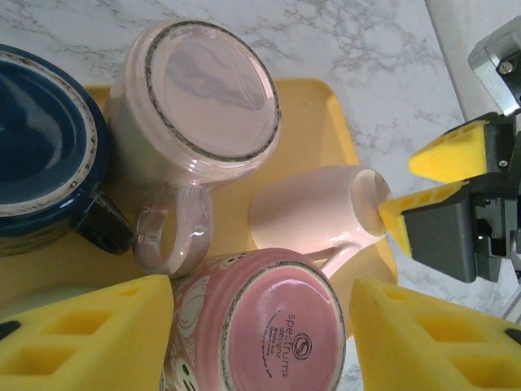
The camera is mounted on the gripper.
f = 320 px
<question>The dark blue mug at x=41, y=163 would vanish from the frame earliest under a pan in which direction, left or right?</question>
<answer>Right</answer>
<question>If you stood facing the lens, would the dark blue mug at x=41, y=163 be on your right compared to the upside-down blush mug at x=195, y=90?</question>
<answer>Yes</answer>
